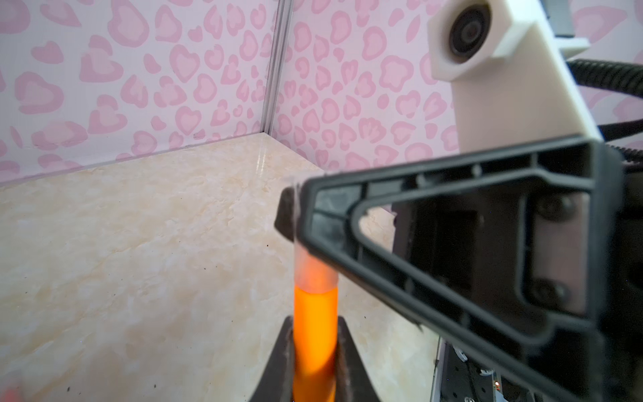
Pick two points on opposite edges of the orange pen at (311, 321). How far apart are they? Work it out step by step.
Real size ≈ 1.4 cm
Opposite edges: (293, 321), (337, 322)
Apparent size = √((337 - 293)² + (322 - 321)²) = 44 px
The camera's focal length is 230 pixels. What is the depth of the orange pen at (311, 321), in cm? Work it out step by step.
Depth = focal length · real size / apparent size = 230 · 1.4 / 44 = 7.3 cm
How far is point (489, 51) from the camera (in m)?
0.091
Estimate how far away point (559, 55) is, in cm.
8.2
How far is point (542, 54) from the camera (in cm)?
8.3
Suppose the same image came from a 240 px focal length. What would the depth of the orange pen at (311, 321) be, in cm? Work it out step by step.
Depth = focal length · real size / apparent size = 240 · 1.4 / 44 = 7.6 cm
